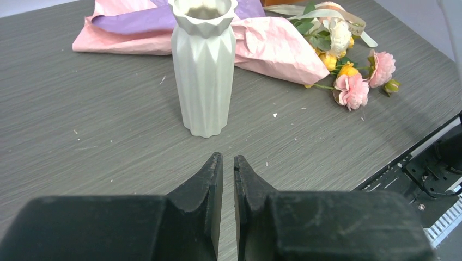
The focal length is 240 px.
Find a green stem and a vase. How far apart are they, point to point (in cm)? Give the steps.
Green stem: pixel (318, 85), depth ≈ 50.2 cm
Vase: pixel (202, 35), depth ≈ 24.3 cm
Offset across the image ≈ 21.6 cm
Depth offset = 50.2 - 24.3 = 25.9 cm
Distance = √(offset across the image² + depth offset²) = √(21.6² + 25.9²) = 33.7 cm
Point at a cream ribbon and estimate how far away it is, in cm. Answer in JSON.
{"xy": [347, 16], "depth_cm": 46.3}
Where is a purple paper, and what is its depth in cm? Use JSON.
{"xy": [154, 19], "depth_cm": 48.7}
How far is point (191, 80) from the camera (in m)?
0.293
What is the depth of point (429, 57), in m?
0.591
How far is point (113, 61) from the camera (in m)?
0.496
